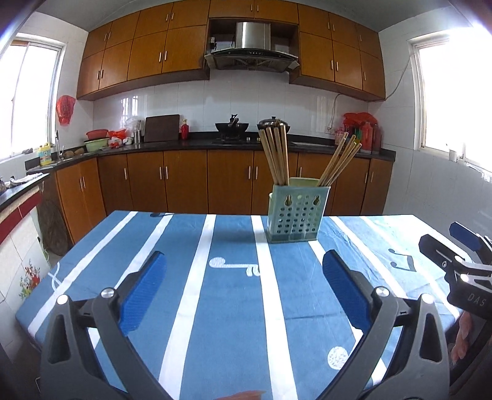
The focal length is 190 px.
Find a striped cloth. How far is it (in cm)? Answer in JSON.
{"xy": [243, 313], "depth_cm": 25.3}
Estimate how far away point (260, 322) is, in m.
0.24
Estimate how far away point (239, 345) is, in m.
0.20
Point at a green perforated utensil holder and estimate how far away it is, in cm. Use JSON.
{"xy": [296, 207], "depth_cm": 41.2}
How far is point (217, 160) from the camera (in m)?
1.53
